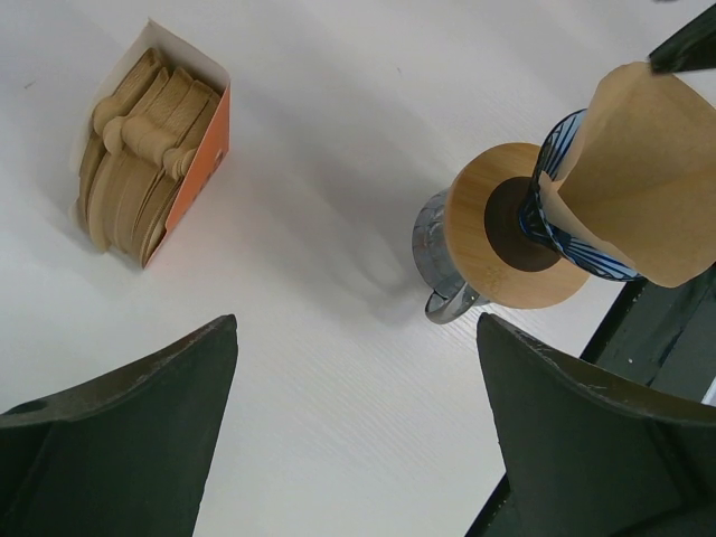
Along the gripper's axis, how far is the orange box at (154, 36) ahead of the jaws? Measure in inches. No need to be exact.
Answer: About 7 in
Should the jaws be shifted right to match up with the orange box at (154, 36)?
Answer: No
